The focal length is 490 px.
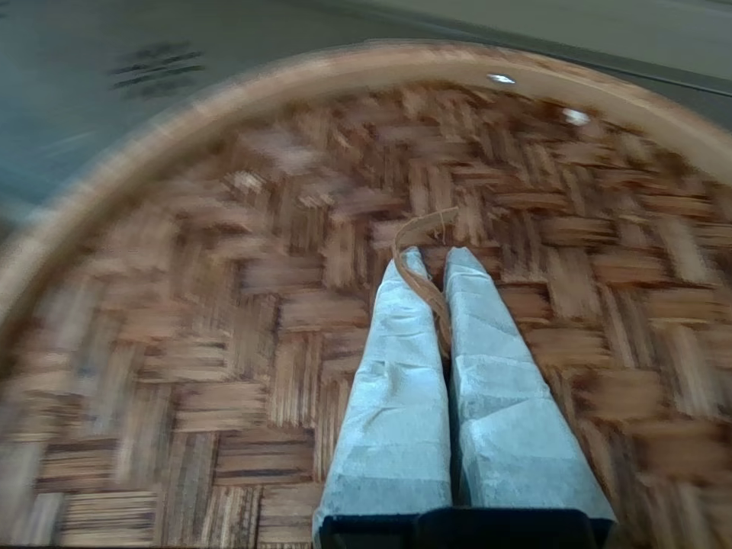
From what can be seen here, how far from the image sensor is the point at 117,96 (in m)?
0.542

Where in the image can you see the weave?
(204, 343)

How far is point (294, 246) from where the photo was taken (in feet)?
0.564

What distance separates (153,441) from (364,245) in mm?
87

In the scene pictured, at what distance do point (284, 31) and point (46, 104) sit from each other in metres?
0.267

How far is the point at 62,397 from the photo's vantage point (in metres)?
0.151

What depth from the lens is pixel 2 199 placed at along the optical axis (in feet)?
1.504

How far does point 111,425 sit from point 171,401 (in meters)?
0.018

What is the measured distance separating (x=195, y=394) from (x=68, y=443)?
0.037 meters

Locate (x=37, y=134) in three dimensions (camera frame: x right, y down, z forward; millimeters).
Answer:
(-338, -145, 525)

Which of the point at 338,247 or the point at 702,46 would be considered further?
the point at 702,46

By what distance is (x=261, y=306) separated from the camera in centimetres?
16.1

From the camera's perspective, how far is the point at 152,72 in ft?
1.808

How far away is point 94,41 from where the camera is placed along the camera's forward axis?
0.585 meters

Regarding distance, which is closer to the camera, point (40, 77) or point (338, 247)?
point (338, 247)

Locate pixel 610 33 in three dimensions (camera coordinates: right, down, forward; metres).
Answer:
(0.265, -0.261, 0.519)

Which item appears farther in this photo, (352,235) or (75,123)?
(75,123)

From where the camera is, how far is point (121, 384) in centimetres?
15.1
